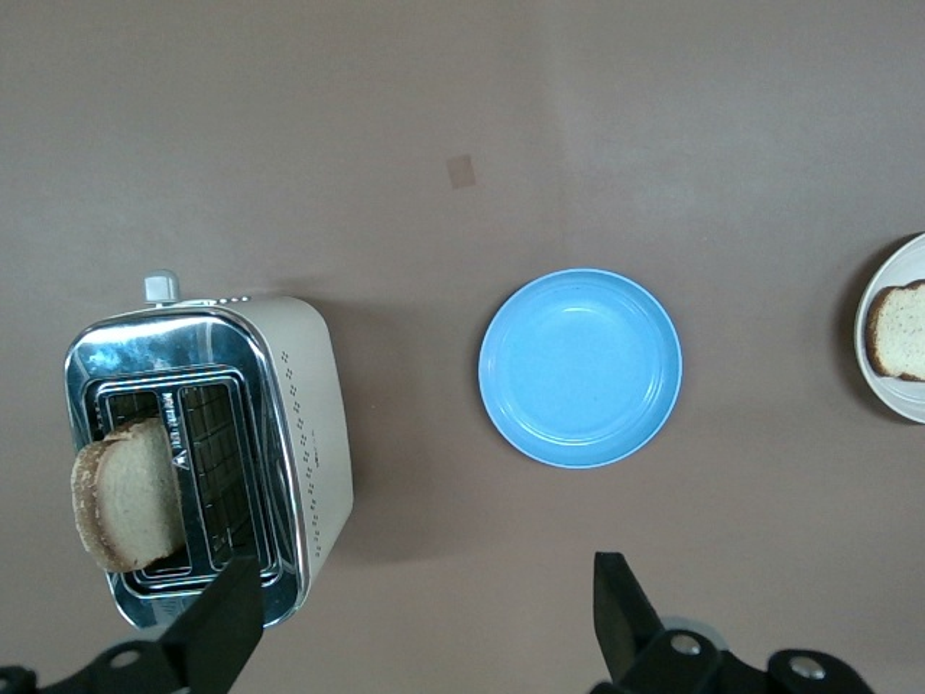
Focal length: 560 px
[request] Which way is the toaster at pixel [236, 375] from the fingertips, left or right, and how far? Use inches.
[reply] left 5.9 in
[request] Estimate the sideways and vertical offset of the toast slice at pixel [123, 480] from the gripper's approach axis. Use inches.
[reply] left 8.8 in and down 1.7 in
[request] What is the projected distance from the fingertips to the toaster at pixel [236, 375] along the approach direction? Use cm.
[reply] 22.8 cm
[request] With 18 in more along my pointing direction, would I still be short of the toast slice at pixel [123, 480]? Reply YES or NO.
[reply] NO
